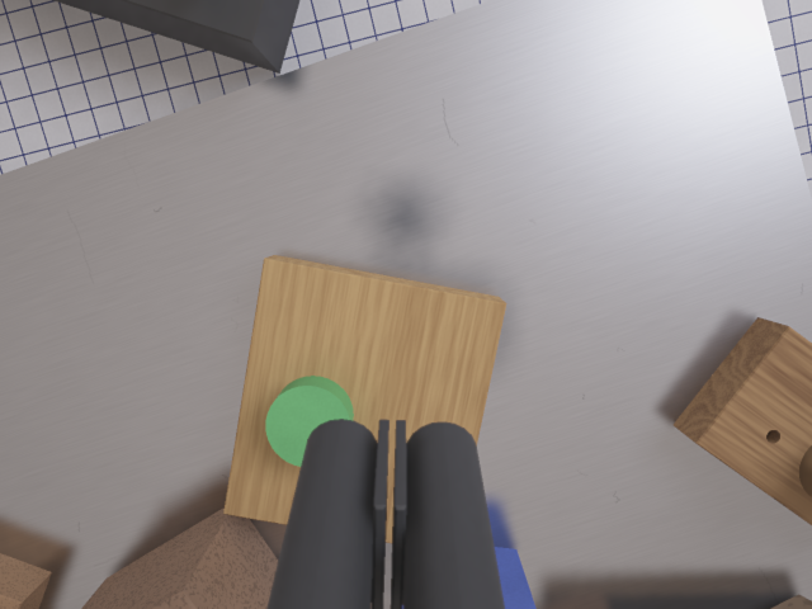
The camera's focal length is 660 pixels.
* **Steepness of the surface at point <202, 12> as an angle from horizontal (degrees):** 0 deg
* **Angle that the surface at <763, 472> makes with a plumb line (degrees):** 90 deg
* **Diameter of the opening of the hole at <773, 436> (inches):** 0.2 inches
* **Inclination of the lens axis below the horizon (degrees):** 82 deg
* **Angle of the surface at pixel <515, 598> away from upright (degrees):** 0 deg
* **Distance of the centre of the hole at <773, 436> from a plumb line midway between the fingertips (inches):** 5.0 inches
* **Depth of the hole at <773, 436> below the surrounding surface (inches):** 0.2 inches
